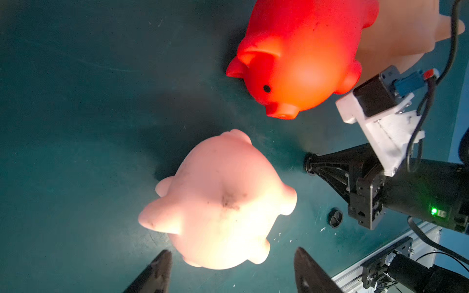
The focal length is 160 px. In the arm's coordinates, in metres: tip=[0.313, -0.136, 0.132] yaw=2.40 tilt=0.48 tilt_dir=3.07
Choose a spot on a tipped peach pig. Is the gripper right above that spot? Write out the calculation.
Tipped peach pig: at (223, 203)
Going straight down, the gripper lands at: (223, 227)
Offset right in the image ≈ 0.001 m
Offset up in the image ≈ 0.016 m
Image right, in the arm's axes = (cos(yaw), sin(yaw)) = (cos(2.40), sin(2.40)) = (-0.737, 0.675)
Image up, in the arm's axes = (-sin(yaw), cos(yaw)) = (-0.675, -0.737)
Move = offset right * image right + offset up * image up = 0.001 * (-0.737, 0.675) + 0.016 * (-0.675, -0.737) = (-0.012, -0.011) m
New position = tip + move = (0.313, -0.136) + (-0.012, -0.011) = (0.301, -0.147) m
Length of the move = sqrt((-0.012)^2 + (-0.011)^2) = 0.016 m
Lined up (within 0.02 m)? 0.016 < 0.02, so yes
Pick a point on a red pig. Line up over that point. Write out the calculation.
Red pig: at (299, 58)
Going straight down, the gripper lands at: (223, 227)
Offset right in the image ≈ 0.068 m
Offset up in the image ≈ 0.110 m
Image right, in the arm's axes = (cos(yaw), sin(yaw)) = (cos(2.40), sin(2.40)) = (-0.737, 0.675)
Image up, in the arm's axes = (-sin(yaw), cos(yaw)) = (-0.675, -0.737)
Move = offset right * image right + offset up * image up = 0.068 * (-0.737, 0.675) + 0.110 * (-0.675, -0.737) = (-0.124, -0.035) m
New position = tip + move = (0.313, -0.136) + (-0.124, -0.035) = (0.189, -0.171) m
Length of the move = sqrt((-0.124)^2 + (-0.035)^2) = 0.129 m
Lined up before the move (within 0.02 m)? 0.129 >= 0.02, so no
